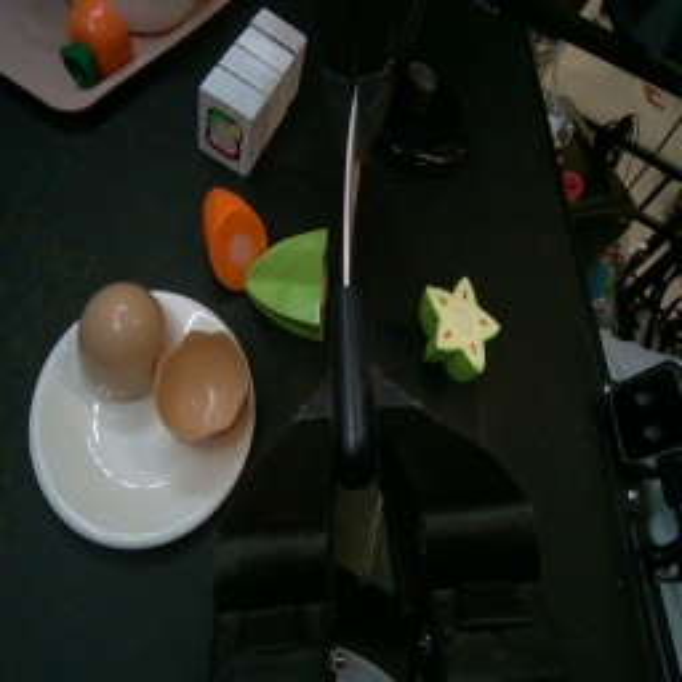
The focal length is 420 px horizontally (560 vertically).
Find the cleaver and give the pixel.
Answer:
(347, 241)

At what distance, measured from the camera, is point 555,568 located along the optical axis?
241 millimetres

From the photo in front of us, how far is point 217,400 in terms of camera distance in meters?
0.190

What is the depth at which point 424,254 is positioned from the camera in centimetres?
29.5

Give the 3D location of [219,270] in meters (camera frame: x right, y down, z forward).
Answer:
(-0.069, -0.031, 0.236)

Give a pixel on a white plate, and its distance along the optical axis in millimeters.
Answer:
[70,454], 186 millimeters

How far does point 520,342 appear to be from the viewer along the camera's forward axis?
29.3 centimetres

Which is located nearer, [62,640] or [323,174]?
[62,640]

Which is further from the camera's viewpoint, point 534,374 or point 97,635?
point 534,374

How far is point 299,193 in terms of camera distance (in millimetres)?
283

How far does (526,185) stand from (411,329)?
171 mm

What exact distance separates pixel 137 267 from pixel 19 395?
2.87 inches

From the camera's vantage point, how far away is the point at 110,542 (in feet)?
0.585

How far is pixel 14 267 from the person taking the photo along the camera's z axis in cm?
21.4

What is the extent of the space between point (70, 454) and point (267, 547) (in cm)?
15.9

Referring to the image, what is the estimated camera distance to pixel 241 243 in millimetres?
238

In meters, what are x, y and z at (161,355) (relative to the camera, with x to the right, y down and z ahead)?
(-0.086, 0.004, 0.197)

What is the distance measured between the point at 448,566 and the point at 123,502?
0.165 meters

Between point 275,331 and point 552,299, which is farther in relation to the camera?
point 552,299
